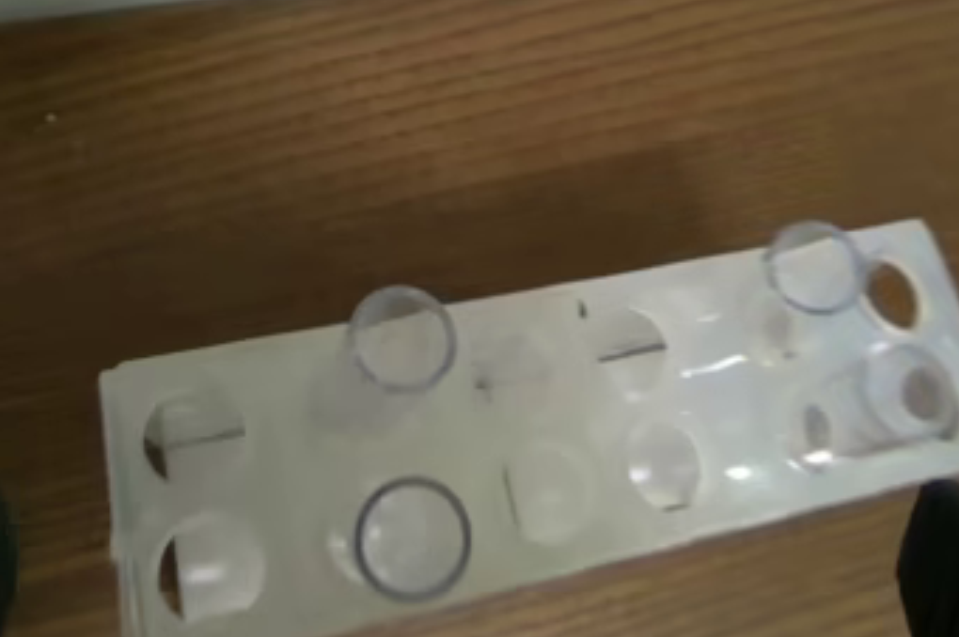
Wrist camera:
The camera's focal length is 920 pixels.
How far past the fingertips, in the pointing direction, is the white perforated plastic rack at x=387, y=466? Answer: 2.2 inches.
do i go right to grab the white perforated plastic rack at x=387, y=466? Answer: No.
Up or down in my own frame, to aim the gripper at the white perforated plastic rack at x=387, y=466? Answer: Down.
